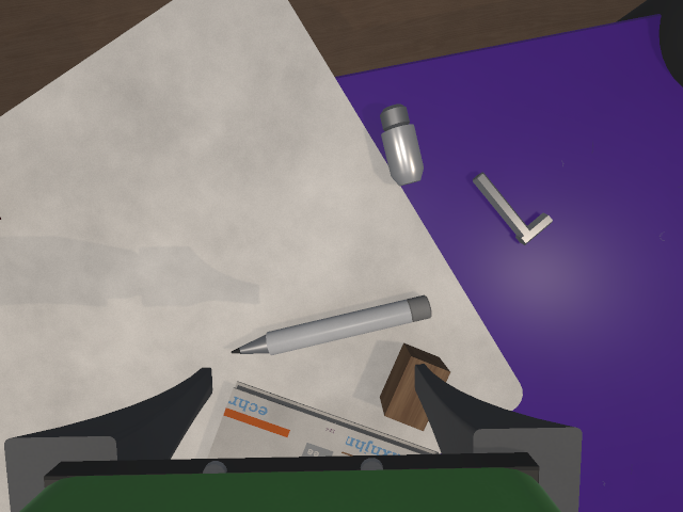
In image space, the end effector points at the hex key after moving up.
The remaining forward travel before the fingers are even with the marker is 86 mm.
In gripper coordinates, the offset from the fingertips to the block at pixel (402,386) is 51 mm to the right, 39 mm down and 77 mm forward.
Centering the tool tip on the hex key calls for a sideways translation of 121 mm to the right.
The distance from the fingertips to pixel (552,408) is 204 mm.
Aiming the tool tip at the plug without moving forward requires 48 mm to the right and 109 mm up.
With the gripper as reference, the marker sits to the right.
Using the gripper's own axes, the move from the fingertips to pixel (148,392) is 120 mm to the left, 53 mm down and 101 mm forward.
